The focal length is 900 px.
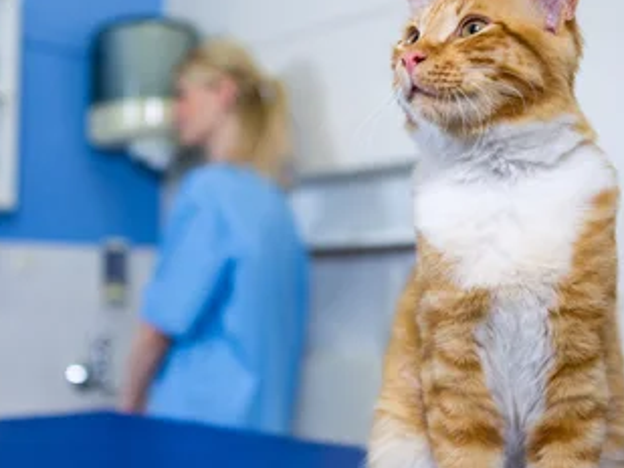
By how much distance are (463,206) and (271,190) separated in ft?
4.95

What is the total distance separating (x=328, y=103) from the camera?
7.81 ft

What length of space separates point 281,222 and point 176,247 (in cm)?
25

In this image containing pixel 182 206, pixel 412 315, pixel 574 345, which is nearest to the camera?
pixel 574 345

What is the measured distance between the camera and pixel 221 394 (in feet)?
6.65

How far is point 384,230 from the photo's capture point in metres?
2.27

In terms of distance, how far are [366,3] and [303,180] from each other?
504mm

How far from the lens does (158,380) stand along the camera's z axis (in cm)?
214

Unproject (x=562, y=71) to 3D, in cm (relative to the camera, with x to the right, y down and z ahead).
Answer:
(17, -11, 61)

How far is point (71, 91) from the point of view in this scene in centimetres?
280

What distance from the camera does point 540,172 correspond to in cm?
60

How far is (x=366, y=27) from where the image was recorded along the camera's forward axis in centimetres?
226

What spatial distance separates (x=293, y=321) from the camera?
214 cm

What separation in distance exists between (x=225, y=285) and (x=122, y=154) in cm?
104

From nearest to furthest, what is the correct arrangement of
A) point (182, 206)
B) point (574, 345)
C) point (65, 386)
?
1. point (574, 345)
2. point (182, 206)
3. point (65, 386)

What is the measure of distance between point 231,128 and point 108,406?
3.22ft

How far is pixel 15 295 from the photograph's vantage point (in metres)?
2.61

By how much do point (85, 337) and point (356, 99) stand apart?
1122 mm

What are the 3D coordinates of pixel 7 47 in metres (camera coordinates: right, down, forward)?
(-0.85, -0.52, 2.50)

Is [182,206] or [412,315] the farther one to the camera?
[182,206]

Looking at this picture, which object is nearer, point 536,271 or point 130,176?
point 536,271

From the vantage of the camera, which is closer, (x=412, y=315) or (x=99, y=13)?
(x=412, y=315)

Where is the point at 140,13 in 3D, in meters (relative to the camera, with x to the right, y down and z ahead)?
(-0.57, -0.73, 2.98)
